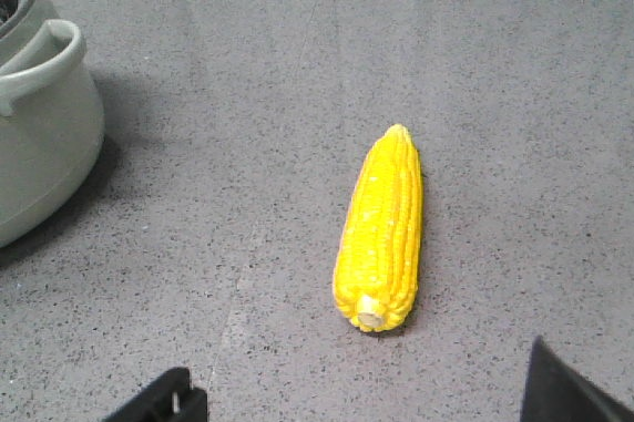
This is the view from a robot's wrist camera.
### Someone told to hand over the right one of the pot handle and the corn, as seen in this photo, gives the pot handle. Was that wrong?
yes

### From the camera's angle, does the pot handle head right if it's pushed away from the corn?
no

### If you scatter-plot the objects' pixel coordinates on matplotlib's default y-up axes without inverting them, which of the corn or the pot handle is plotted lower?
the pot handle

